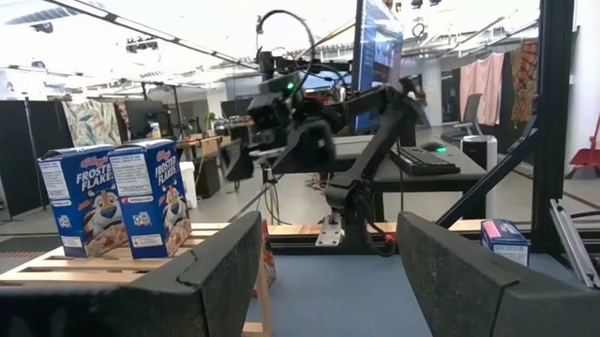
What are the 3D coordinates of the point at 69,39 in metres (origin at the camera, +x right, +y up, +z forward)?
(-3.661, 2.081, 4.724)

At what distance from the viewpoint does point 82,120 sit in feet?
16.70

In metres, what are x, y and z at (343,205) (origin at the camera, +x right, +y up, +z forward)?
(0.084, -0.069, 0.625)

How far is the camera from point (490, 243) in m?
0.40

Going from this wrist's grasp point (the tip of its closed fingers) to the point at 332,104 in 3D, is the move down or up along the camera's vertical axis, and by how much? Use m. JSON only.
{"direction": "up", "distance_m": 0.143}

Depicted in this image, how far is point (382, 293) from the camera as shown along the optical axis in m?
0.52

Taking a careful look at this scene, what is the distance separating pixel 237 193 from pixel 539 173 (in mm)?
4223

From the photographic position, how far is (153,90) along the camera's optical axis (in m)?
5.07

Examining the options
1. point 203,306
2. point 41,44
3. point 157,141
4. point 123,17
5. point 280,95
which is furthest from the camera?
point 41,44

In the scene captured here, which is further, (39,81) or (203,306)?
(39,81)

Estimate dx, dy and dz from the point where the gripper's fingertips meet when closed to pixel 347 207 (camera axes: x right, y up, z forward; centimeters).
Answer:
(8.3, -5.5, 52.3)

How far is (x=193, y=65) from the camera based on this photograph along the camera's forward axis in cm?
503.6

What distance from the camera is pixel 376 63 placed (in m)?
1.10

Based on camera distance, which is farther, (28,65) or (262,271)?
(28,65)

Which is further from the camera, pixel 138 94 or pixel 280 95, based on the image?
pixel 138 94

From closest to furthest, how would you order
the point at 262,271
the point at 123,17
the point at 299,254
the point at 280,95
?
1. the point at 262,271
2. the point at 280,95
3. the point at 299,254
4. the point at 123,17

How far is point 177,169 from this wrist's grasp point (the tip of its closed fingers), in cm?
31.2

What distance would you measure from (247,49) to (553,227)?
5005mm

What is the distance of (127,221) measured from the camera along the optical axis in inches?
12.79

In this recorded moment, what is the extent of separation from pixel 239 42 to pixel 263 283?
506.1cm

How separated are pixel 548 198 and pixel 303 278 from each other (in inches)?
19.41

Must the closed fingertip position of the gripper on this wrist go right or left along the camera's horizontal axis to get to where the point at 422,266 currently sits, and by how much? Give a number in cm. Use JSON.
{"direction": "right", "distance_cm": 2.4}

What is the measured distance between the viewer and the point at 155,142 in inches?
13.13

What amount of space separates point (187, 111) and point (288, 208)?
2.82m

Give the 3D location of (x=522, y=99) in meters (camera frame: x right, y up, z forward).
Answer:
(2.696, 0.885, 3.679)

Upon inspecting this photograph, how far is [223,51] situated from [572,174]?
5093 millimetres

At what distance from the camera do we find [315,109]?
0.53 meters
